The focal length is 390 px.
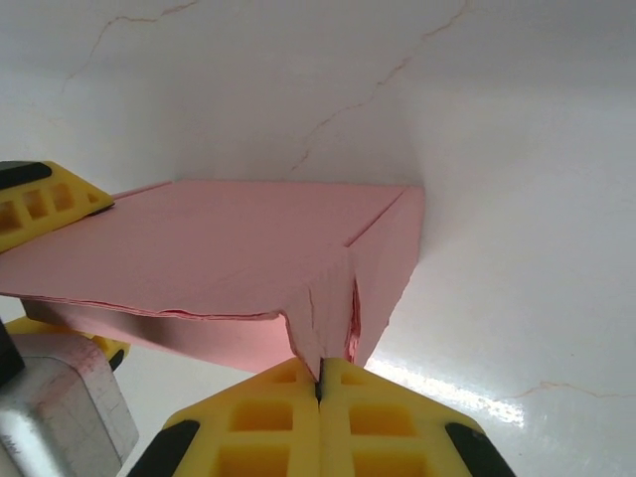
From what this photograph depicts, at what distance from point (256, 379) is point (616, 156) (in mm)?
167

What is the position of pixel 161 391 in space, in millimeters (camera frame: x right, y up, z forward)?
(-116, -115, 292)

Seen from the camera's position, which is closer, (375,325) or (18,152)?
(375,325)

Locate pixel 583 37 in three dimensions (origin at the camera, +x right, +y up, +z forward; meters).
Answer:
(0.106, 0.080, 0.154)

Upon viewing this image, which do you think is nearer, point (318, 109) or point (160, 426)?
point (318, 109)

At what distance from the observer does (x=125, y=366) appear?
0.304 metres

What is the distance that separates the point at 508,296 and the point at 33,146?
13.39 inches

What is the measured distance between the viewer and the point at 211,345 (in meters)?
0.110

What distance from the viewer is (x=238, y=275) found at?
3.73 inches

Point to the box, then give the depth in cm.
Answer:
(219,248), 11.5 cm

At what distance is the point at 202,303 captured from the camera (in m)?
0.083

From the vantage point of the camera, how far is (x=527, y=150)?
0.554 feet

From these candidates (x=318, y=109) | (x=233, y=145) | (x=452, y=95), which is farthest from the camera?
(x=233, y=145)

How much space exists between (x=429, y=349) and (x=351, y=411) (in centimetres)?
14.9

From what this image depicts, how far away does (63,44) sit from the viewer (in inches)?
10.33

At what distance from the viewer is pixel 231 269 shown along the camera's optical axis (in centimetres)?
9.8

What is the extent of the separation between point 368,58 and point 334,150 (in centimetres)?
4.7

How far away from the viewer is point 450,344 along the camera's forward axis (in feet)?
0.651
